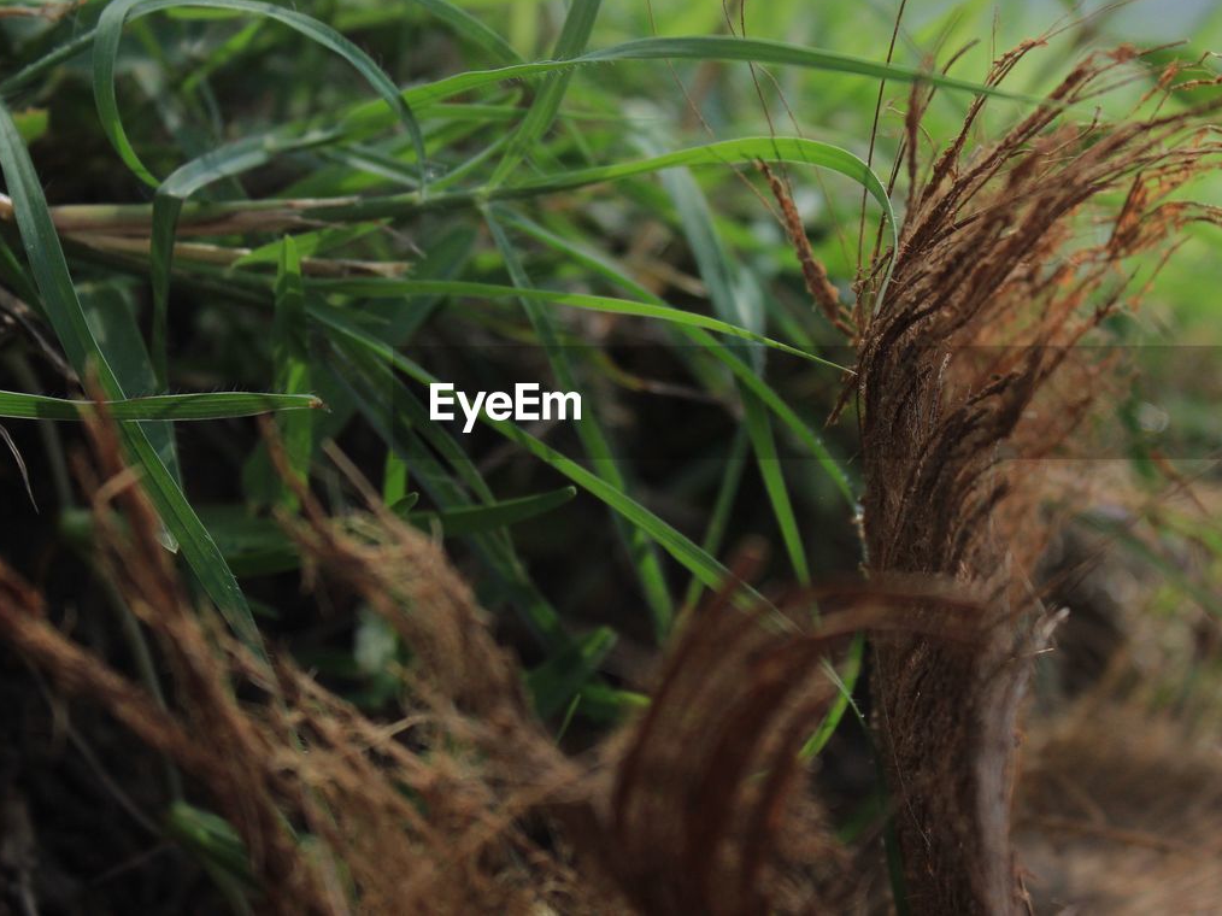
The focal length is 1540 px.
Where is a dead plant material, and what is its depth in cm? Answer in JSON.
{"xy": [808, 256], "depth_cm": 23.1}
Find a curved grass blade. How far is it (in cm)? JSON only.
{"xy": [99, 370], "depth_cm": 23.1}
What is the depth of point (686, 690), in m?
0.178
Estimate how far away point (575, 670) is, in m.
0.272
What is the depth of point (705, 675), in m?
0.177
